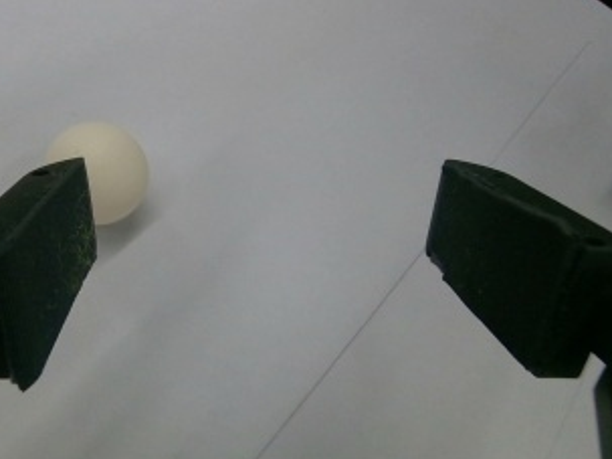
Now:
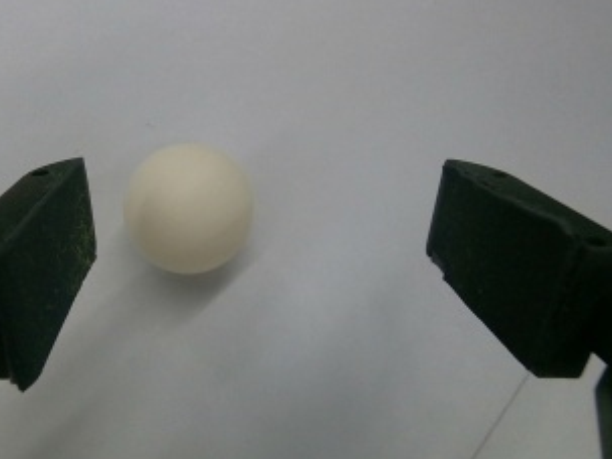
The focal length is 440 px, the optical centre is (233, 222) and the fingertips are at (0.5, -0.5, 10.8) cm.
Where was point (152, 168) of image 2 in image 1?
[62, 141]
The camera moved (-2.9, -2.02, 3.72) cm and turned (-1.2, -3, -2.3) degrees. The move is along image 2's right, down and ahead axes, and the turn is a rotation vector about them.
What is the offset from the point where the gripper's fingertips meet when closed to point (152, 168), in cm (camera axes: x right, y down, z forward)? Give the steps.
Same point in image 1: (62, 141)
Lens distortion: small
With the camera's turn undone = (62, 141) rotated by (1.2, 3, 2.3) degrees = (91, 127)
Shift in x = 91 - 152 = -61 px
Pixels from centre = 91 - 233 = -142 px
Depth = (focal length * move right - pixels from centre * move ahead) / shift = (440 * (-2.9) - (-142) * 3.72) / (-61) = (-1276 - (-528.24)) / (-61) = -747.76 / (-61) = 12.3 cm
Right of the camera = (x - centre x) * depth / focal length = (152 - 233) * 12.3 / 440 = -2.3 cm
Down from the camera = (y - centre y) * depth / focal length = (168 - 222) * 12.3 / 440 = -1.5 cm
From the fingertips = (right, down, depth) - fingertips = (-2.3, -1.5, 12.3) - (0.5, -0.5, 10.8) = (-2.8, -1.0, 1.5) cm
Between the fingers? no
